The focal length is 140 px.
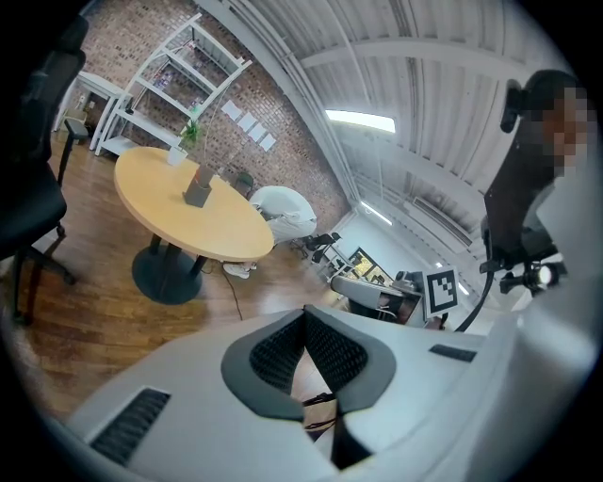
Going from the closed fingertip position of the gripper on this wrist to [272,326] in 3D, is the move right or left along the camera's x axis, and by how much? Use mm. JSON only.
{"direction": "left", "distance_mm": 26}

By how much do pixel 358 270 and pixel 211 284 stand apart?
15.266 ft

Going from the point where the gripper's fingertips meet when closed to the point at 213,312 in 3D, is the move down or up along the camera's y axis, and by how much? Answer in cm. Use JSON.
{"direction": "down", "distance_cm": 48.8}

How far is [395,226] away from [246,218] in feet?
16.163

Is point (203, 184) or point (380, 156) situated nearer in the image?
point (203, 184)

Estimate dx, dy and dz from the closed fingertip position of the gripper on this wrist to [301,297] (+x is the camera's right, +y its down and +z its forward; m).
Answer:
(-0.033, 0.811, 1.959)

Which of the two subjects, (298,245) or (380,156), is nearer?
(380,156)

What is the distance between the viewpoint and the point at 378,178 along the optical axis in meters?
3.090

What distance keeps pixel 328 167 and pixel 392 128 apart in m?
2.540

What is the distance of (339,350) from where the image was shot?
0.223 feet

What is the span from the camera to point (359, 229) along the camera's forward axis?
5.007m

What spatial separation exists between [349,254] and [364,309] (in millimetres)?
5091

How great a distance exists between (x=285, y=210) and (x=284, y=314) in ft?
4.158

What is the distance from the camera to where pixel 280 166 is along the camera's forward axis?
2.798 m

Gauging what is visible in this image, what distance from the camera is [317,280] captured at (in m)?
3.225

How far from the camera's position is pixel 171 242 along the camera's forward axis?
32.7 cm

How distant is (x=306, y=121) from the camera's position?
230.8 cm

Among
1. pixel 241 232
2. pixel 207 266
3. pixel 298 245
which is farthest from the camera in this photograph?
pixel 298 245

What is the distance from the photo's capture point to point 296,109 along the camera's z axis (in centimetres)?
211.5

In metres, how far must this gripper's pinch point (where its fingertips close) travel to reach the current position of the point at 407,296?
0.149

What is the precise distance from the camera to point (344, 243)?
16.904ft

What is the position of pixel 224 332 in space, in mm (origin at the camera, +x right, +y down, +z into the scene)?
(-44, 53, 66)

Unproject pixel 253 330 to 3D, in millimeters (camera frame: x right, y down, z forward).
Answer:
(-28, 52, 71)

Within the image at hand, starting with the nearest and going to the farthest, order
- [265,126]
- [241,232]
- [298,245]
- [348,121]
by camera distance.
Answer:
[241,232] < [348,121] < [265,126] < [298,245]

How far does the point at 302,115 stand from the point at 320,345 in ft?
10.568

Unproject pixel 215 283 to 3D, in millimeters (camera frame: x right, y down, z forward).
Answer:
(-771, 387, 1114)

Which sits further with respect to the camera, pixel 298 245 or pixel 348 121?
pixel 298 245
